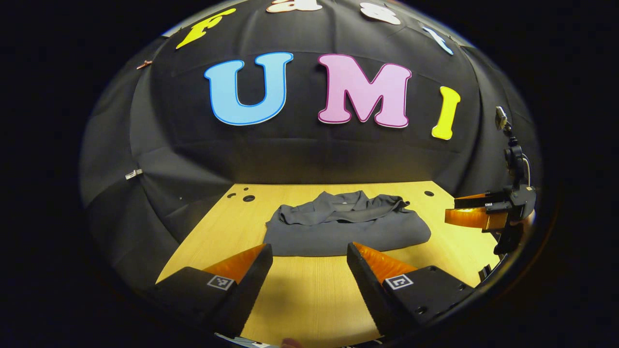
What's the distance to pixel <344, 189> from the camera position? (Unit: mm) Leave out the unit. 670
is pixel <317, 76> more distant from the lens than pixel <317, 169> no
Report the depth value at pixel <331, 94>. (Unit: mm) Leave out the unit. 447
